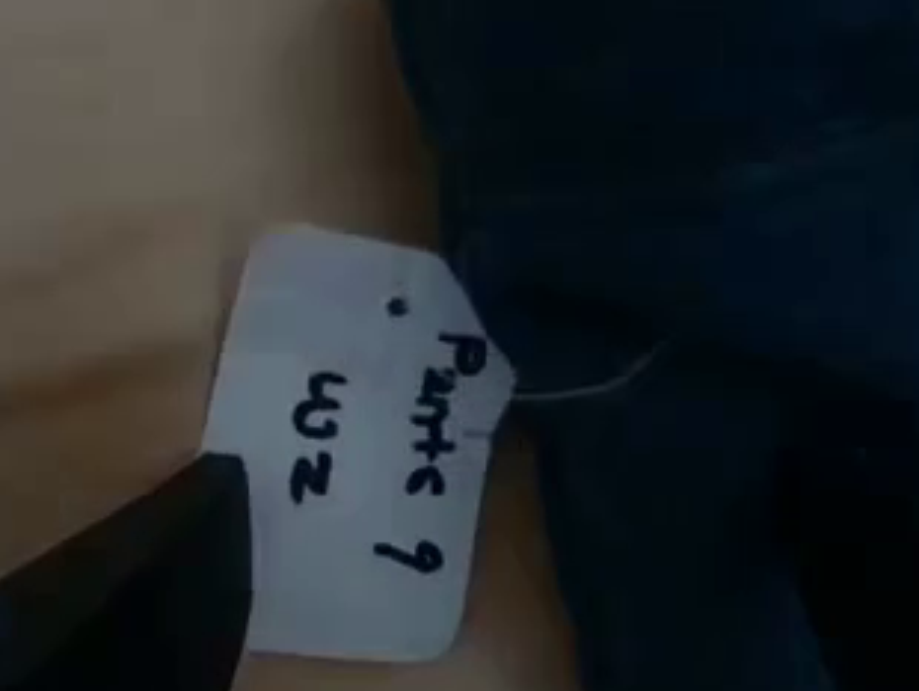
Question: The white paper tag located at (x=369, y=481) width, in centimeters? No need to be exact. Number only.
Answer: 3

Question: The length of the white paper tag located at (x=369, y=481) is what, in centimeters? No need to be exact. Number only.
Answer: 5

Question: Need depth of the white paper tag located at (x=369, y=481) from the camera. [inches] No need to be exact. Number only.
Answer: 4

